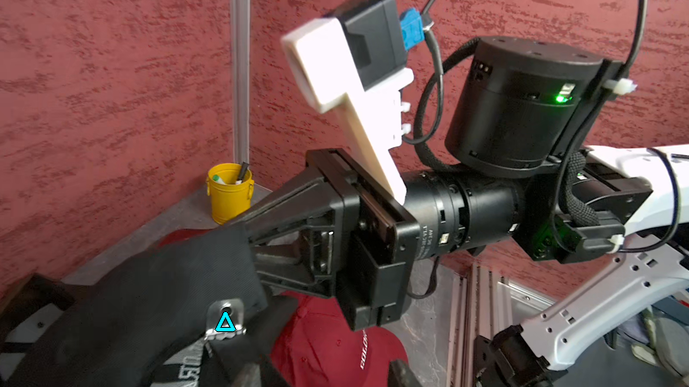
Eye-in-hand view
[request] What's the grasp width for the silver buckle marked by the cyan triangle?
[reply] 1.8 centimetres.
